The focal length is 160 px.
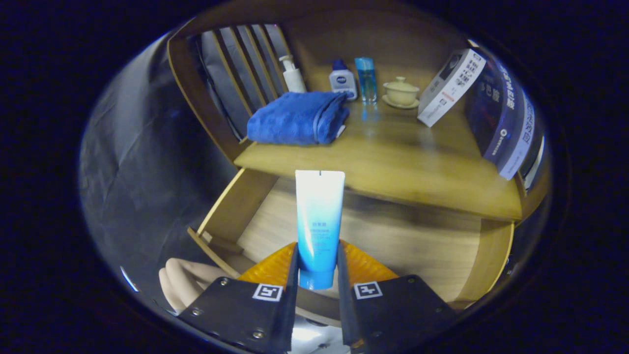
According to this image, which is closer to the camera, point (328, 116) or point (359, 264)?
point (359, 264)

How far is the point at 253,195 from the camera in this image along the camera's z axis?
0.33 meters

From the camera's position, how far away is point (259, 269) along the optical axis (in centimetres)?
8.5

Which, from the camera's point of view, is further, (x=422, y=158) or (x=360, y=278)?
(x=422, y=158)

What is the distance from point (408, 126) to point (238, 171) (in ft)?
1.15

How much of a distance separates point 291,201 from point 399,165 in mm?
230

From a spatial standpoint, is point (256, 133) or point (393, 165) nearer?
point (393, 165)

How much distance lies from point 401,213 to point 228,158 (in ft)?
1.12

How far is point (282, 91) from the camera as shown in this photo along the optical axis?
35.2 centimetres

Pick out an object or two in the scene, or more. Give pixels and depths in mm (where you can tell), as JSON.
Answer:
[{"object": "dark blue cap", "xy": [339, 65], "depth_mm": 268}, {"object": "folded blue towel", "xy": [296, 118], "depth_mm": 223}, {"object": "clear blue bottle", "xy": [365, 78]}, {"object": "saucer", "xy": [403, 106], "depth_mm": 270}, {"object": "wooden chair", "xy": [241, 74], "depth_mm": 415}, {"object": "countertop", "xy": [393, 162], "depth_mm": 199}]

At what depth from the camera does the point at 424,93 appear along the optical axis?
26.7 cm

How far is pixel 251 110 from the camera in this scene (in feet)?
1.72

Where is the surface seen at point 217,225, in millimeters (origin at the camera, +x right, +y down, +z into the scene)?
(-194, 93, 254)

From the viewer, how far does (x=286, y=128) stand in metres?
0.23

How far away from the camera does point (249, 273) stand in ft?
0.26

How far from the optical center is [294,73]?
0.994 ft

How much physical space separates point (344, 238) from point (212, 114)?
1.102 feet

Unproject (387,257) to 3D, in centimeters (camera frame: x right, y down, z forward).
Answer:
(11.1, 13.6, 21.7)
